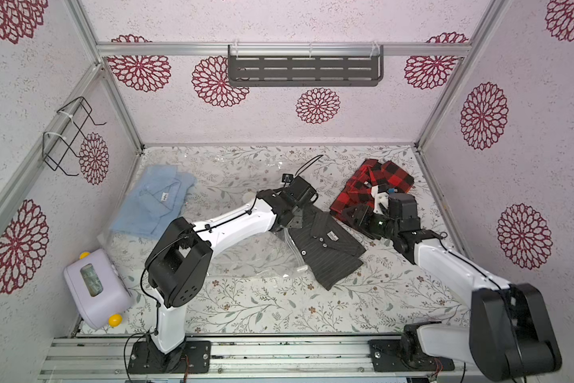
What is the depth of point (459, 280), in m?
0.511
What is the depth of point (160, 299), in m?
0.529
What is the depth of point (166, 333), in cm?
59.1
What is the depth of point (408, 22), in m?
0.904
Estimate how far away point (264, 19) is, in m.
0.894
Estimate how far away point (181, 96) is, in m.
1.105
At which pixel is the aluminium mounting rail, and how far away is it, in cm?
(257, 359), 76.6 cm
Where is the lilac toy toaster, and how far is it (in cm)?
(99, 294), 76.3 cm
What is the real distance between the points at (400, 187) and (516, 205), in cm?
32.7
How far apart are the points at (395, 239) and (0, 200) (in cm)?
85.2
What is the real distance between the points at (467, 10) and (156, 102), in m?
1.050
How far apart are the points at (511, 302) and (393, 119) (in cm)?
84.6
